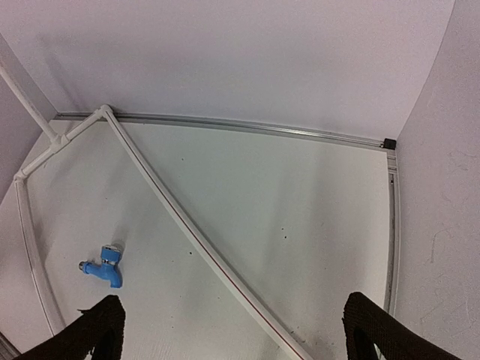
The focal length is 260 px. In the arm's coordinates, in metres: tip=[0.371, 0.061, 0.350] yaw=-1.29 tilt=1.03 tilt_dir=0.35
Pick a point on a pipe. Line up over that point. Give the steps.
Pipe: pixel (220, 268)
Spot straight below the gripper: (261, 322)
Gap right in the image ≈ -0.068 m
Gap up in the image ≈ 0.099 m
Image right, in the arm's axes = (cos(yaw), sin(yaw)) = (cos(-1.29), sin(-1.29)) = (0.277, -0.961)
Image up, in the arm's axes = (-sin(yaw), cos(yaw)) = (0.961, 0.277)
Move = gap right · image right + gap up · image up = -0.068 · (0.277, -0.961) + 0.099 · (0.961, 0.277) = (0.076, 0.093) m
Target = tip + move = (0.371, 0.061) + (0.076, 0.093) = (0.447, 0.154) m
Length of the move = √(0.076² + 0.093²) = 0.120 m
Lined up before moving (within 0.02 m)? 0.120 ≥ 0.02, so no
